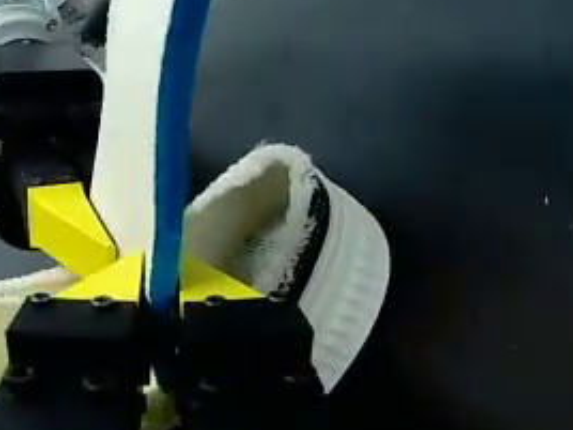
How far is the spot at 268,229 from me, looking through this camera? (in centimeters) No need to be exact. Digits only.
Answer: 18
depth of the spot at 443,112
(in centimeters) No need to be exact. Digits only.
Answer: 18
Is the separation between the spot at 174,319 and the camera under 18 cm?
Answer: yes
